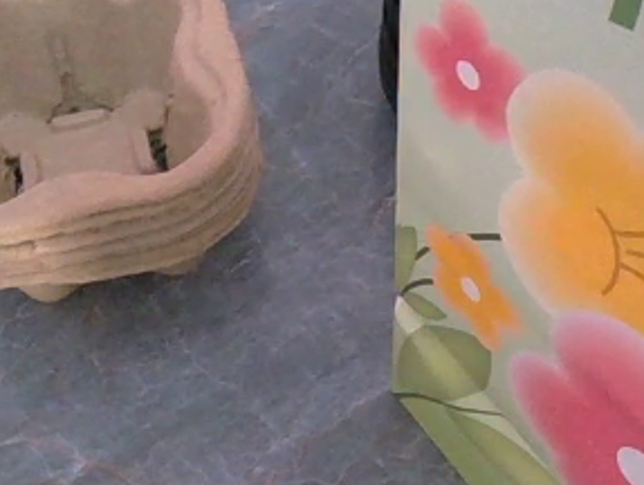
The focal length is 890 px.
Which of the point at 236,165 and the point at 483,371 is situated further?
the point at 236,165

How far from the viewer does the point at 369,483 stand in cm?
26.2

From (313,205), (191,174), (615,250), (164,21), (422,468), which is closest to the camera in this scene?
(615,250)

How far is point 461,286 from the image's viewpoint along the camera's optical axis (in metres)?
0.199

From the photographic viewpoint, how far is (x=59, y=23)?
293 mm

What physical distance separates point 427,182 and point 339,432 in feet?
0.367

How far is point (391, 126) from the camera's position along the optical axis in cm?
34.5

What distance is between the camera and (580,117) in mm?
136

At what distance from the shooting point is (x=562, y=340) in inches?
6.75

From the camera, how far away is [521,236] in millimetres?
166

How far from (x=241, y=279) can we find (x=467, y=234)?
0.136m

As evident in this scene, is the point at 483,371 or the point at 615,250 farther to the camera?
the point at 483,371

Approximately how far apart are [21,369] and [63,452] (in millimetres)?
33

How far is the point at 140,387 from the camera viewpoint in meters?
0.282

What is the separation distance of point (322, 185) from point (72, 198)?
0.365ft

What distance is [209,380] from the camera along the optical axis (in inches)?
11.15

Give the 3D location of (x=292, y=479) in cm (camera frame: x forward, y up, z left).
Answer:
(26.4, -7.2, 0.9)

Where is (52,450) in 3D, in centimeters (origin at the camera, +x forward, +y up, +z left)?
(27.0, -6.4, 8.3)

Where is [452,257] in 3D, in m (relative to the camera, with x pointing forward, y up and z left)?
(0.195, -0.003, -0.029)

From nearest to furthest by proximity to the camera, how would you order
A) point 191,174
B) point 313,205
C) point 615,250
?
1. point 615,250
2. point 191,174
3. point 313,205

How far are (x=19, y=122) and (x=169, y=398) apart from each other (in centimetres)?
10.5

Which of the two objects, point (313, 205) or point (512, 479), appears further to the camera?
point (313, 205)

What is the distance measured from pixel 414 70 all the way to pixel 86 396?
0.539 ft
